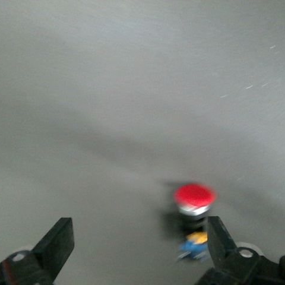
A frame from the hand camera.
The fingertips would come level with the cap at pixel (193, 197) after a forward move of 6.8 centimetres.
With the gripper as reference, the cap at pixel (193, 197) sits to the right.
